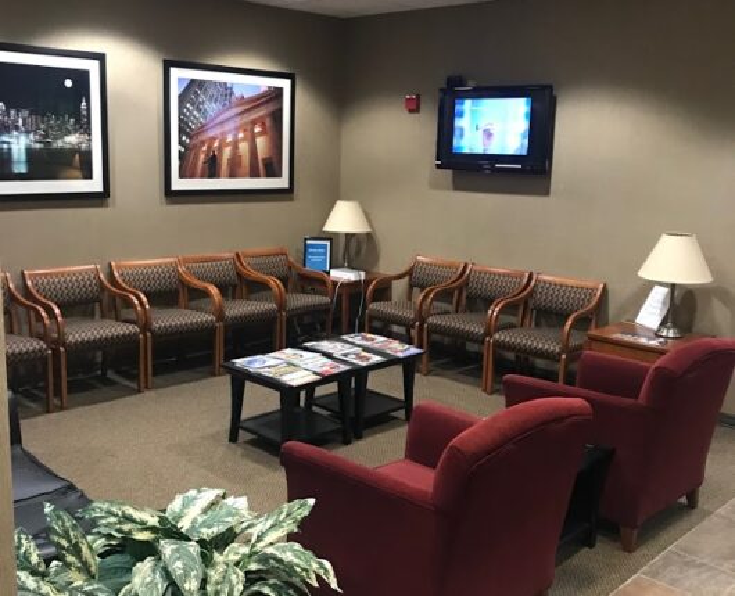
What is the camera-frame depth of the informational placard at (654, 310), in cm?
478.5
